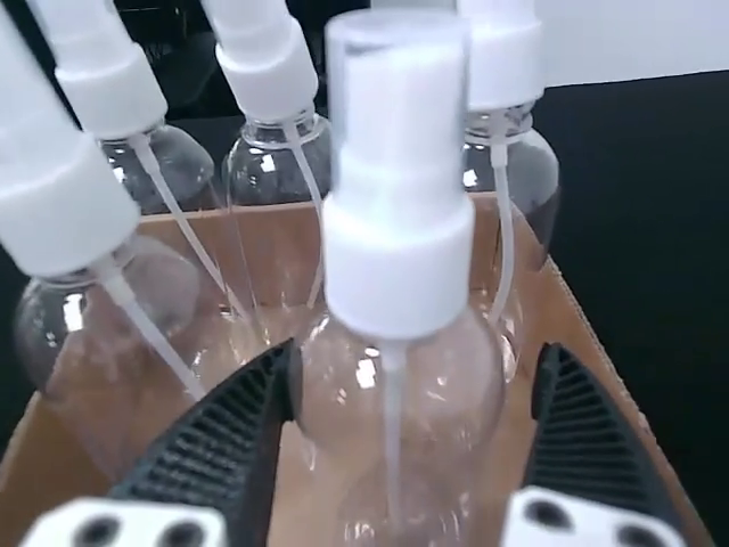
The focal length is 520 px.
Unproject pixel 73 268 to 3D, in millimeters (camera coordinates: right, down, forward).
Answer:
(-50, 0, 91)

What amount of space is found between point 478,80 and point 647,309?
0.145m

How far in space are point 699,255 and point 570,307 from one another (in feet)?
0.409

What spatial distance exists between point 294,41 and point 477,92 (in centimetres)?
4.7

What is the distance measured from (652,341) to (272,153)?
0.533ft

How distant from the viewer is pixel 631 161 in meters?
0.284

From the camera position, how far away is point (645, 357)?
198 millimetres

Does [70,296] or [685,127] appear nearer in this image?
[70,296]

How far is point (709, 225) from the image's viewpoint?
0.245 m

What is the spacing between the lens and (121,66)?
0.414 feet

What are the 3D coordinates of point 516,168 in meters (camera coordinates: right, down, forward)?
(0.041, -0.026, 0.136)

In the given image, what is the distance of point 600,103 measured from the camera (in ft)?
1.072

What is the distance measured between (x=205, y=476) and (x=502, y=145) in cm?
10.2

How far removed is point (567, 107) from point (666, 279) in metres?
0.147

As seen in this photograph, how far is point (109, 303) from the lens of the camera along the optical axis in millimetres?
99

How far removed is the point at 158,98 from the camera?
0.138 m

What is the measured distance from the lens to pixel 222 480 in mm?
85

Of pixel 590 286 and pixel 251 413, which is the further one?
pixel 590 286

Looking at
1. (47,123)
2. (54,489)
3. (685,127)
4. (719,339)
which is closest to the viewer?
(47,123)

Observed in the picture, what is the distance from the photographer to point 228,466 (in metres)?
0.088

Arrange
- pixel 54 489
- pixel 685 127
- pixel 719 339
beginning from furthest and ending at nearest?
pixel 685 127, pixel 719 339, pixel 54 489

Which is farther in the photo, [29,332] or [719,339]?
[719,339]

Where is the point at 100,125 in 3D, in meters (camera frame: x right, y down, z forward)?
(-0.065, -0.036, 0.131)
